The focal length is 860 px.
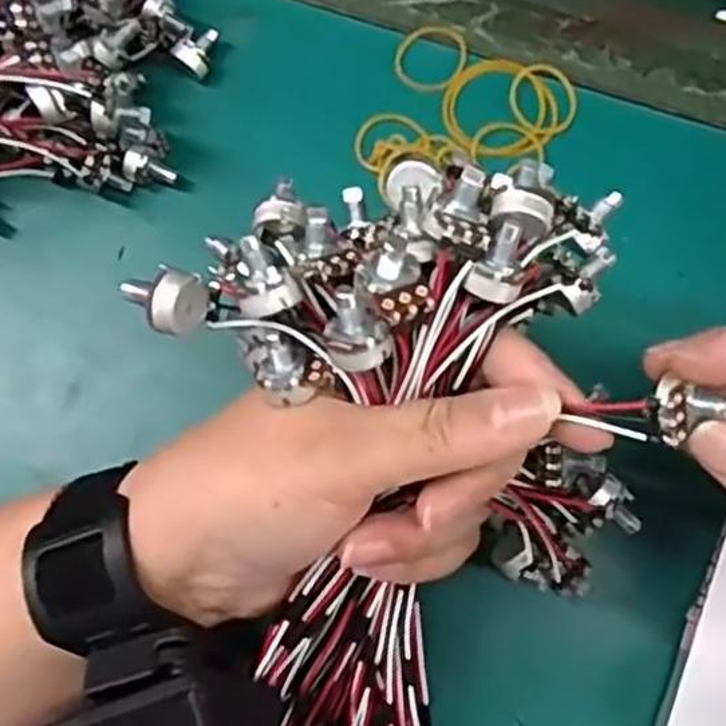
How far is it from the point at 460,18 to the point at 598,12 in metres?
0.060

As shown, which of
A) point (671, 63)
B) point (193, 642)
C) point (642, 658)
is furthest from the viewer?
point (671, 63)

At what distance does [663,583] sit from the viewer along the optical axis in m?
0.318

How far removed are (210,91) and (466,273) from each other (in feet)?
0.637

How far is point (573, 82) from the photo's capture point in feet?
1.169

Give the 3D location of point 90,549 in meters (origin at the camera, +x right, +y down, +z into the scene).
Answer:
(-0.073, 0.050, 0.244)

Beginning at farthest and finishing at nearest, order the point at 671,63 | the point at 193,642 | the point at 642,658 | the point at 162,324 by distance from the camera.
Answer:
the point at 671,63, the point at 642,658, the point at 193,642, the point at 162,324

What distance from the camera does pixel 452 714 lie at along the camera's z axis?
317 mm

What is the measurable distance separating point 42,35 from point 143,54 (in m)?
0.049

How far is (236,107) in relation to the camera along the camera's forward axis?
36.5cm

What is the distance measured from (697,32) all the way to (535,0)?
71mm

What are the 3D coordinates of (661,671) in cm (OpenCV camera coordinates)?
(10.9, 11.3, 31.3)

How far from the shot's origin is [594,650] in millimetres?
319

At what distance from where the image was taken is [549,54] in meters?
0.359

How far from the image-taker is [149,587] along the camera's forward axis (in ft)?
0.803

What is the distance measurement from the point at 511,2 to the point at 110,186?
18.6cm

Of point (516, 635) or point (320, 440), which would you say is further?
point (516, 635)

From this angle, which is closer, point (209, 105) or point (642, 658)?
point (642, 658)

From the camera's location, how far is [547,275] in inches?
9.30

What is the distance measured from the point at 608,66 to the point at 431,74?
0.075m

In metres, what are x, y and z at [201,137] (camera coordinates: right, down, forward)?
(-0.067, -0.094, 0.363)

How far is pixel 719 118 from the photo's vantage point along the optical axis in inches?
13.80

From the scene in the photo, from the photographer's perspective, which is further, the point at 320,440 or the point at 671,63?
the point at 671,63
